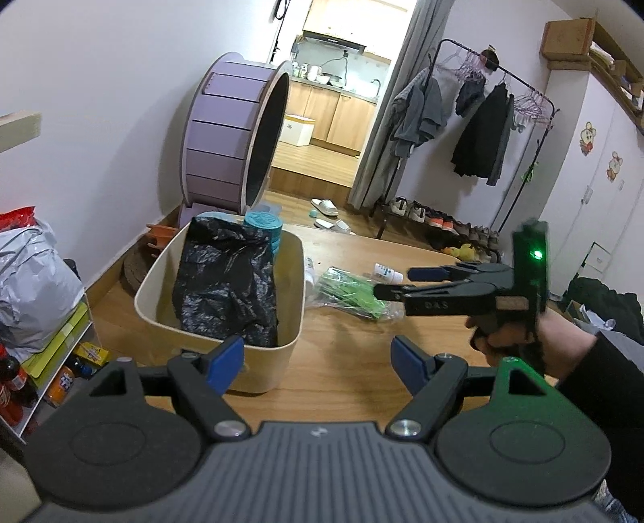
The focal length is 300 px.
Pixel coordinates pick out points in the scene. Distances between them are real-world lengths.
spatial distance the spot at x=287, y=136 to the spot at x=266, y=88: 227 centimeters
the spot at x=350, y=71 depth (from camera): 334 centimeters
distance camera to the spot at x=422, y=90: 158 centimeters
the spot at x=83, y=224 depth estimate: 69 centimeters
